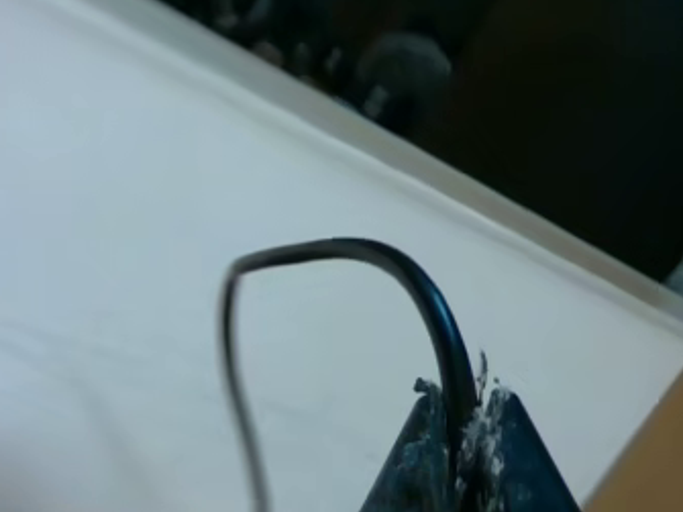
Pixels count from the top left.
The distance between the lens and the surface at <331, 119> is four hundred sixty-five millimetres.
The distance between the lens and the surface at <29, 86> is four hundred three millimetres.
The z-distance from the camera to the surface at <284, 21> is five hundred sixty-six millimetres.
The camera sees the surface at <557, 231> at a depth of five hundred fifty-seven millimetres.
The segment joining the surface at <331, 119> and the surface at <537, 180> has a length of two hundred sixty-one millimetres.
